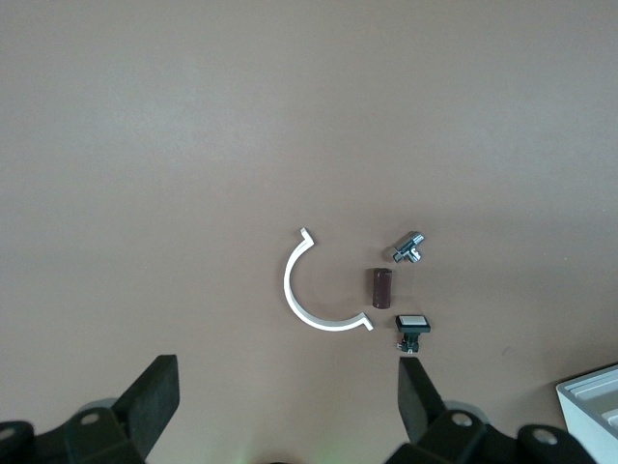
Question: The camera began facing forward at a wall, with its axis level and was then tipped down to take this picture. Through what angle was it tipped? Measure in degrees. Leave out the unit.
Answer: 80

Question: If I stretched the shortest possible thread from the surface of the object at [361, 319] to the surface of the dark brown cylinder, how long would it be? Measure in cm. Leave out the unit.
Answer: 2.1

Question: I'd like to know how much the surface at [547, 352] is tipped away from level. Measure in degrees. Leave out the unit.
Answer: 0

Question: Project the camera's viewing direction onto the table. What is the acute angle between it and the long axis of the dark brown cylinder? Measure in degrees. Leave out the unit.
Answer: 1

